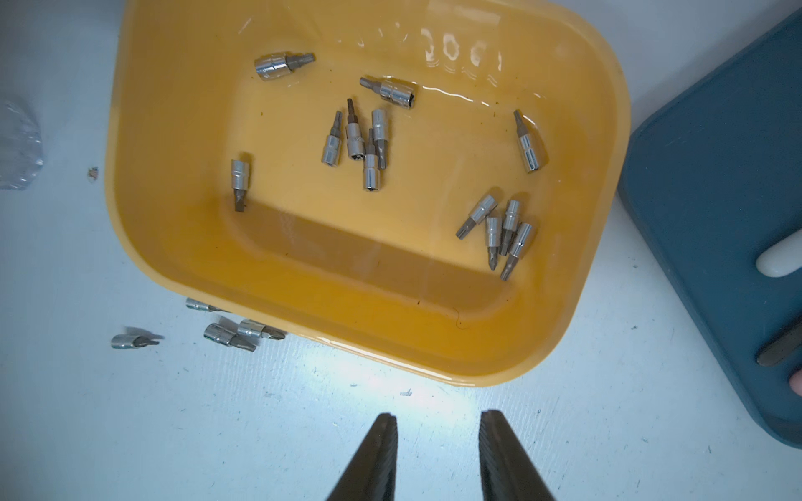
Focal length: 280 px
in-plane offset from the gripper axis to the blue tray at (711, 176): 186 mm to the right / 52 mm up
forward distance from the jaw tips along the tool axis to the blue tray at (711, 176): 121 mm
